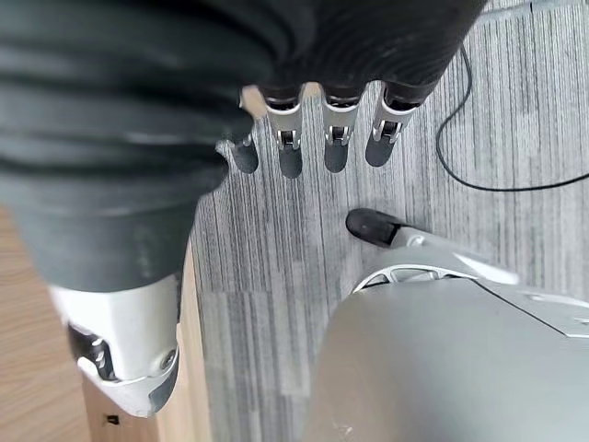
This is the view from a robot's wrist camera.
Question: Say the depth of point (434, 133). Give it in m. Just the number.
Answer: 0.552

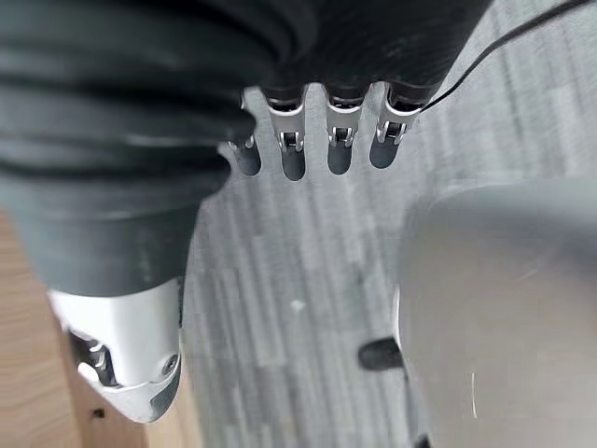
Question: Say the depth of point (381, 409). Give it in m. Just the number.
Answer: 0.620

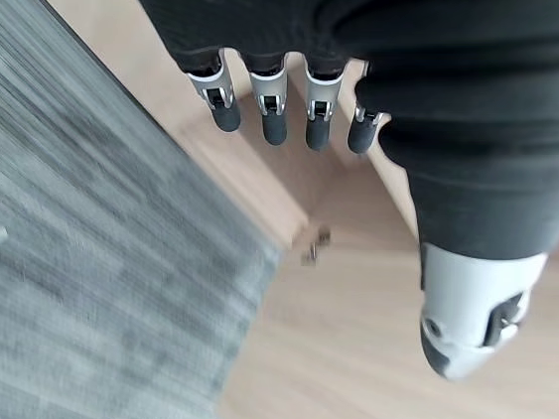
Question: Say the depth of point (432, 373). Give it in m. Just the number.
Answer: 0.428

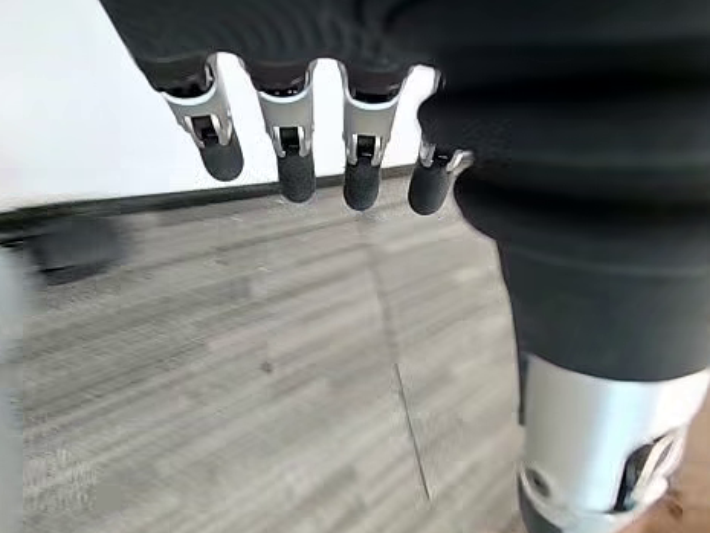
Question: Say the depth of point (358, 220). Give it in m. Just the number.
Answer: 0.913

